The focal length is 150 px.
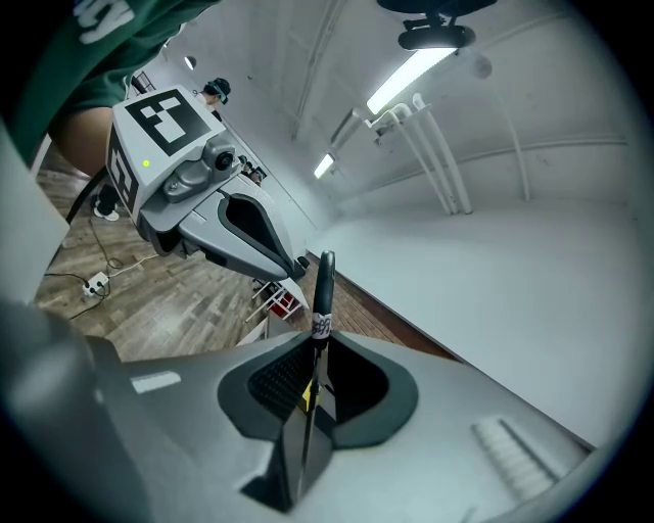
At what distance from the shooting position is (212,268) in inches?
84.72

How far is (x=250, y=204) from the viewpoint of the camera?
0.451 feet

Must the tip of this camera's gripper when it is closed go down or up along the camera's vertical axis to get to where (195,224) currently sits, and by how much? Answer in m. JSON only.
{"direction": "up", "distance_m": 0.078}

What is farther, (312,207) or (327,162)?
(312,207)

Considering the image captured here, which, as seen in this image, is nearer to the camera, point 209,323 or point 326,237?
point 209,323

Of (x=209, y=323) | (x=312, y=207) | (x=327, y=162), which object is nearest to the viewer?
(x=209, y=323)

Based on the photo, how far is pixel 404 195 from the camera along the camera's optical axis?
7.617 feet

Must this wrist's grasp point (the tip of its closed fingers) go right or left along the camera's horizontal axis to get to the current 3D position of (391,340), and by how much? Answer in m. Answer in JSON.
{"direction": "right", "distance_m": 0.560}

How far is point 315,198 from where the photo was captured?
4740 millimetres

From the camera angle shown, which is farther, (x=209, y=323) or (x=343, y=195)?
(x=343, y=195)

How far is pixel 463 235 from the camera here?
3.809 feet

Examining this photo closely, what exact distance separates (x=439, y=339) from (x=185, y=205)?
119.6cm

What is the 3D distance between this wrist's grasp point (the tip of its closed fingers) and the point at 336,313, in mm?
1862

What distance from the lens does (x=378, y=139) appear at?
5.201 feet

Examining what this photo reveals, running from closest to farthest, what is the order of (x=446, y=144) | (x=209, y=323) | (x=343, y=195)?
1. (x=446, y=144)
2. (x=209, y=323)
3. (x=343, y=195)

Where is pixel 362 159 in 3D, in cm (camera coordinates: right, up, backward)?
(58.4, 148.7, -209.0)

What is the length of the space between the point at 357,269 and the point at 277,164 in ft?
13.439

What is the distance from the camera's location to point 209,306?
1.500m

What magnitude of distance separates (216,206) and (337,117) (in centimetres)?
343.2

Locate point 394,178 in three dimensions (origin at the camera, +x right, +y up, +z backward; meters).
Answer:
(1.188, 1.326, -2.287)

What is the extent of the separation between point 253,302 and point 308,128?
4202 millimetres

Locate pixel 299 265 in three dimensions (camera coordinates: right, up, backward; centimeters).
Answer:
(-58.6, -18.6, -373.9)

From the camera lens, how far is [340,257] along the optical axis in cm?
267.6

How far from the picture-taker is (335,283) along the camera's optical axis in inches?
95.10

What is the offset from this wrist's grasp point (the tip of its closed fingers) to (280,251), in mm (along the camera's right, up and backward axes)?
(-34, 58, -38)

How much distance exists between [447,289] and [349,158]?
234.9cm

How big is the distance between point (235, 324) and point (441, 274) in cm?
224.4
